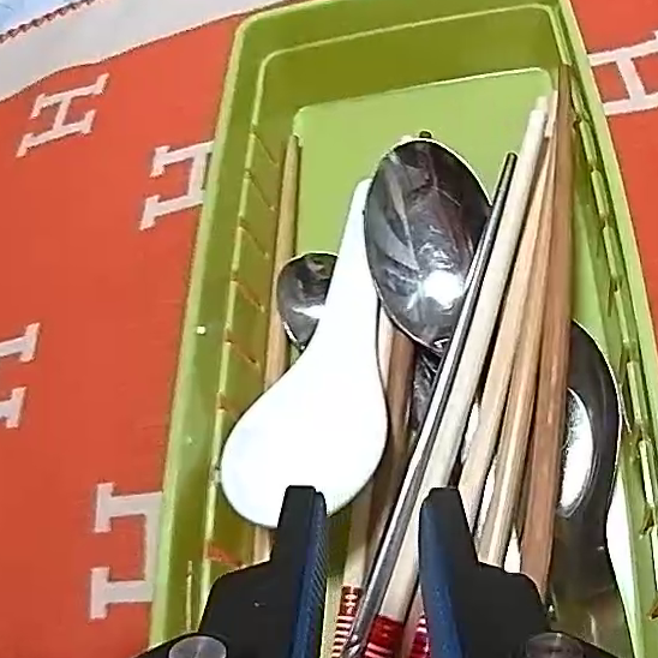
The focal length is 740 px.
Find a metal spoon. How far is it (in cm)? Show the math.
Pixel: (425, 221)
Opposite edges: (392, 320), (445, 148)
Size in the image = √((445 - 392)² + (320 - 148)²) = 180 px
True size ≈ 5.4 cm
Depth = focal length · true size / size in the image = 740 · 5.4 / 180 = 22.2 cm
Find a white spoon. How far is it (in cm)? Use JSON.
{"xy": [318, 428], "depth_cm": 19.3}
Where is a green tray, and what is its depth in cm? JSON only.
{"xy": [452, 59], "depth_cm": 26.8}
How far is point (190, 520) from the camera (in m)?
0.173
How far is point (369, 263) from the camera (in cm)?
21.9
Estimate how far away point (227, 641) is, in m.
0.081
